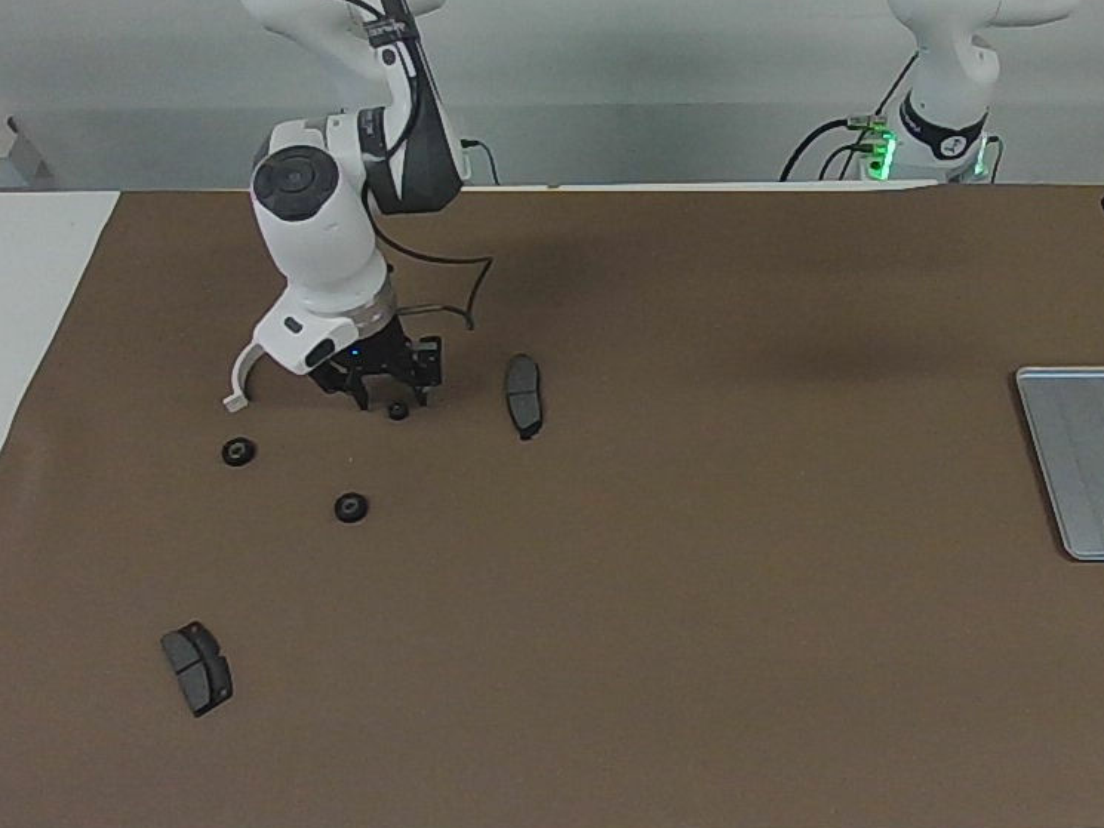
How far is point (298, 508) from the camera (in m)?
0.951
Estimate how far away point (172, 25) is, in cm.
170.1
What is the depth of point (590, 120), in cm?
194.4
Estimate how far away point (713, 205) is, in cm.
123.5
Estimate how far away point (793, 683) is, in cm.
85.9
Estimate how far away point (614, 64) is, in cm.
183.2
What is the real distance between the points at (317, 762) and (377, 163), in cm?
53.6
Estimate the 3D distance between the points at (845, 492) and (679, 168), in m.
1.230
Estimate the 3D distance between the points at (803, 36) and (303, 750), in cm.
150.6
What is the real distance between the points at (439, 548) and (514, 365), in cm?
23.6
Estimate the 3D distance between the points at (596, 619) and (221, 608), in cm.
36.7
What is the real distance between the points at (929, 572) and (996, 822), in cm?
23.1
